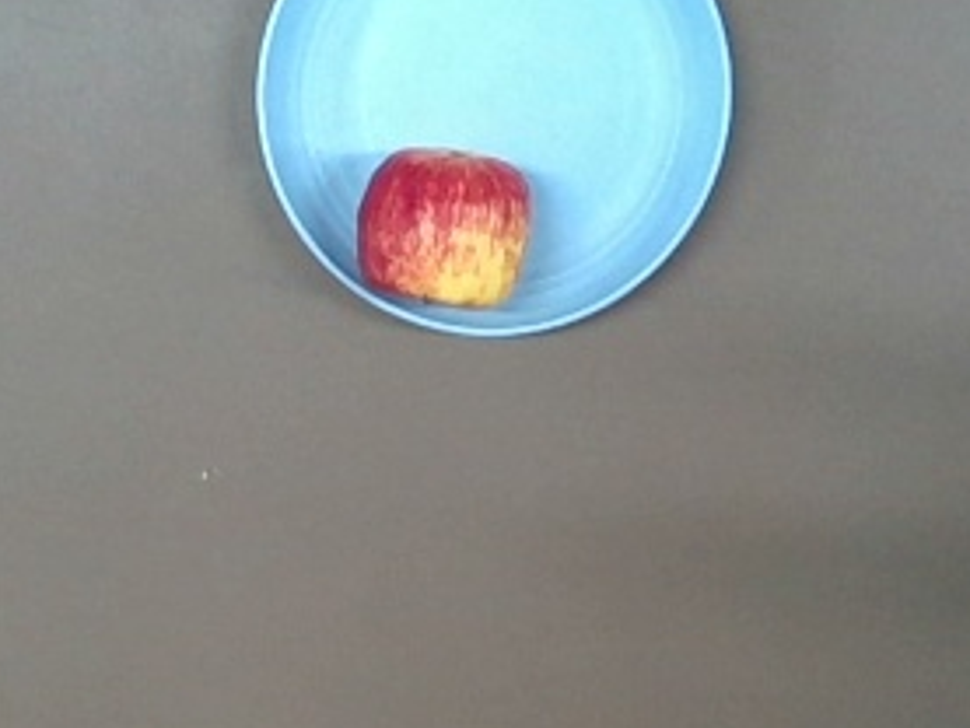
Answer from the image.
[request] I need the width of the apple located at 446,215. (in m) A rough figure will do. Leave out the unit.
[reply] 0.07
[request] distance camera the plate located at 502,8
(in m) A rough figure will do. Leave out the unit.
[reply] 0.58
